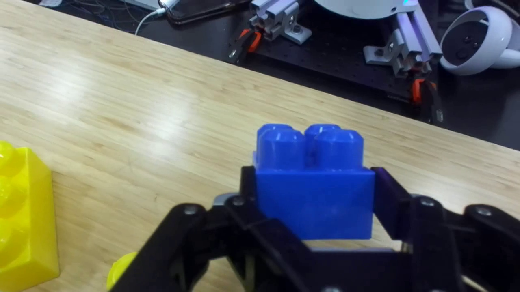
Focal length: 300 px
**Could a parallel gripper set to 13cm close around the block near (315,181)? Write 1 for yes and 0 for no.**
1

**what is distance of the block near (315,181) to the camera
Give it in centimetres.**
The camera is 15.0cm from the block near (315,181).

